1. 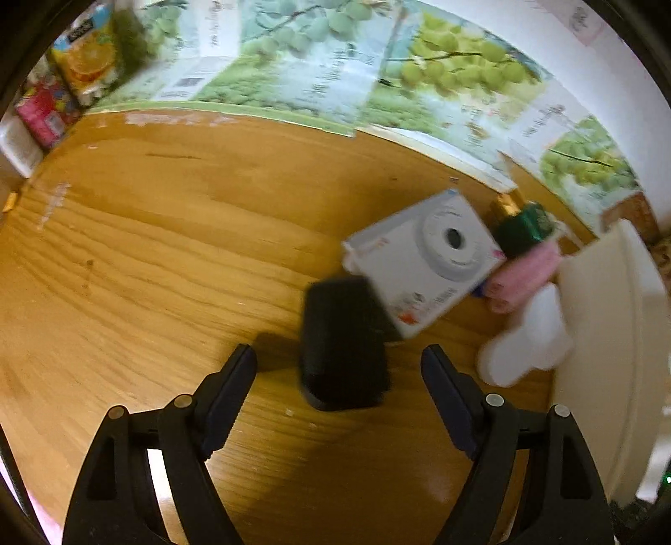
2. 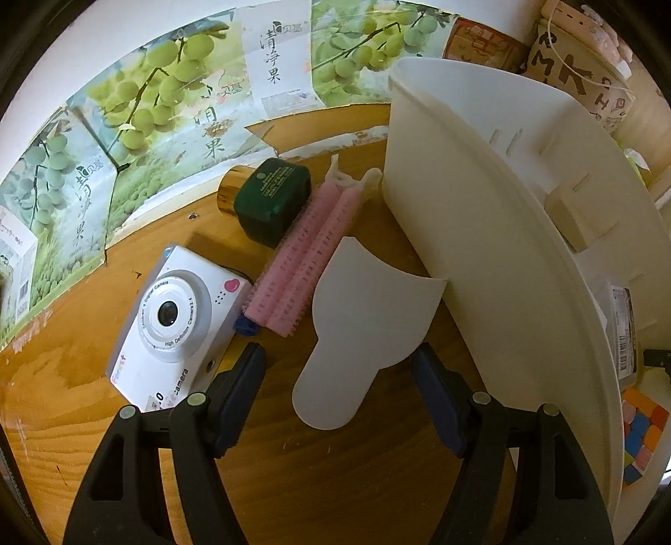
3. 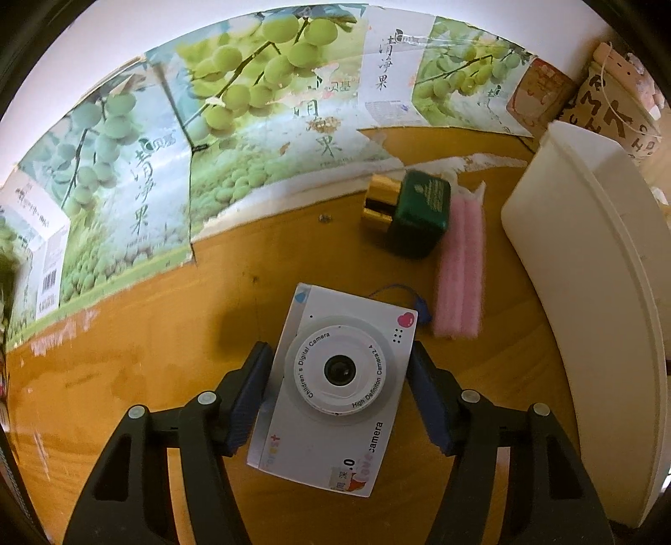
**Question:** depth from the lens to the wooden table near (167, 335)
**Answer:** 12.3 cm.

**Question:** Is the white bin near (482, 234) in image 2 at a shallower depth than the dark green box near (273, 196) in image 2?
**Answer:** Yes.

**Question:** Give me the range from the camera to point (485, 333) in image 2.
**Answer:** 10.1 cm.

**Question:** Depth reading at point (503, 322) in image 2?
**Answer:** 8.5 cm.

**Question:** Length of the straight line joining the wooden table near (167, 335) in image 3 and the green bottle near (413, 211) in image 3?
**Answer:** 14.7 cm.

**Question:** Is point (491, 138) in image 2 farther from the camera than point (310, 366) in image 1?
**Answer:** Yes.

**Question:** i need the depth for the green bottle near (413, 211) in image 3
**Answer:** 11.3 cm.

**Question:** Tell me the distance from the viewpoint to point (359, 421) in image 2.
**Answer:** 11.2 cm.

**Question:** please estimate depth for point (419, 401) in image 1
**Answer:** 12.6 cm.

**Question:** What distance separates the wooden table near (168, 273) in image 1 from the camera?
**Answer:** 12.4 cm.

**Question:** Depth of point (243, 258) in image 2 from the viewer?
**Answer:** 14.0 cm.

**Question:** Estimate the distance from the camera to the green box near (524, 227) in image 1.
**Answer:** 13.4 cm.

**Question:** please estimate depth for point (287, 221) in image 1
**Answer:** 14.3 cm.

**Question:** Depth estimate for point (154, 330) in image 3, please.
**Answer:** 12.3 cm.

